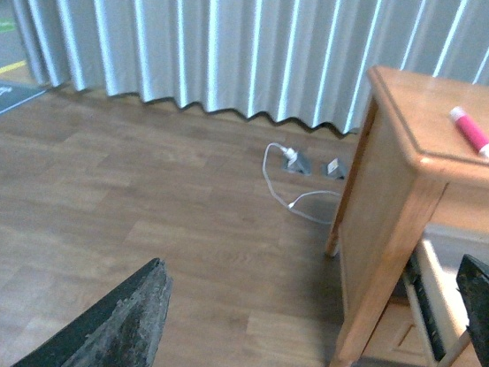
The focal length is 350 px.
Which way, and how far, should the hand shift sideways to be centered on the pink marker at 481,141, in cm? Tell me briefly. Roughly 23.0 centimetres right.
Distance from the jaw tips to the pink marker at 481,141 along the approach axis, in cm? Answer in a sentence. That'd be 30.9 centimetres.
